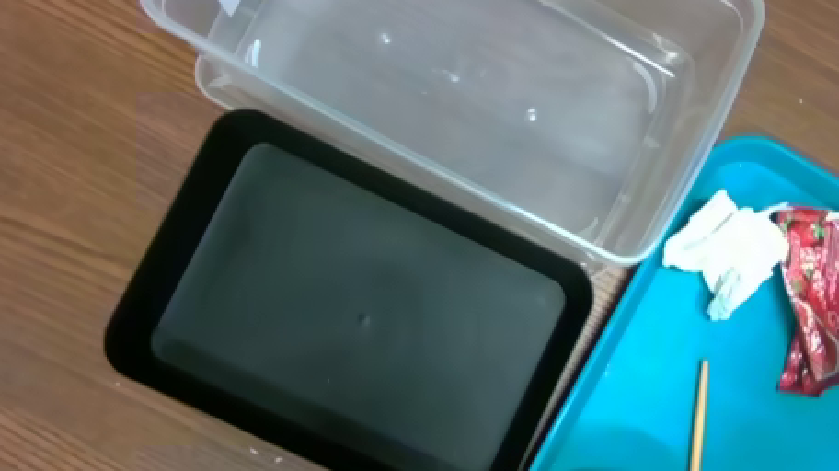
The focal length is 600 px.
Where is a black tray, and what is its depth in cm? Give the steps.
Location: (343, 324)
Endpoints: (161, 230), (542, 410)
Size in the image = √((542 − 161)² + (410 − 230)²) = 421 px
True size ≈ 28.0 cm
Distance = focal length × true size ÷ size in the image = 600 × 28.0 ÷ 421 = 39.9 cm
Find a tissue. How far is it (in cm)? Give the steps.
Location: (724, 251)
Endpoints: (692, 214), (761, 283)
Size in the image = √((761 − 692)² + (283 − 214)²) = 98 px
True size ≈ 6.7 cm
Distance = focal length × true size ÷ size in the image = 600 × 6.7 ÷ 98 = 41.0 cm
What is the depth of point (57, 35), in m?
0.409
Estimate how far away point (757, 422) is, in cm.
43.4
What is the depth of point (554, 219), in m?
0.430
